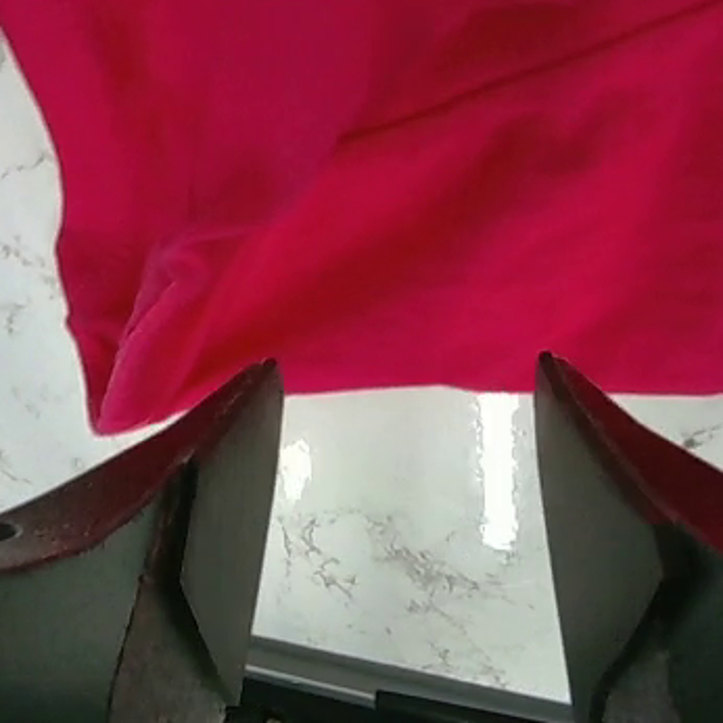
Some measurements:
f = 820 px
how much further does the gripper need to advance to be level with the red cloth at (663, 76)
~6.3cm
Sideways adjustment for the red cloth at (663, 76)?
Right: 5.5cm
